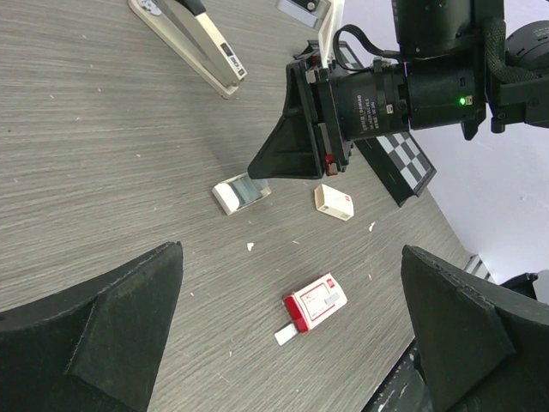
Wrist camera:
What is the true 3D distance from the spot at pixel 197,63 to the spot at pixel 59,390? Round it. Answer: ~42 centimeters
In this picture, how far from the camera is the spot at pixel 461,70? Round it. Answer: It's roughly 26 centimeters from the lens.
Tell me how far into the scene the spot at pixel 437,205 sits, measured from the camera. Round it. Answer: Around 77 centimeters.
Checking: how far is the spot at pixel 197,63 from my camera right now? Round it. Answer: Somewhere near 44 centimeters.
depth from camera for the spot at pixel 127,378
Round it. Answer: I'd say 10 centimeters.
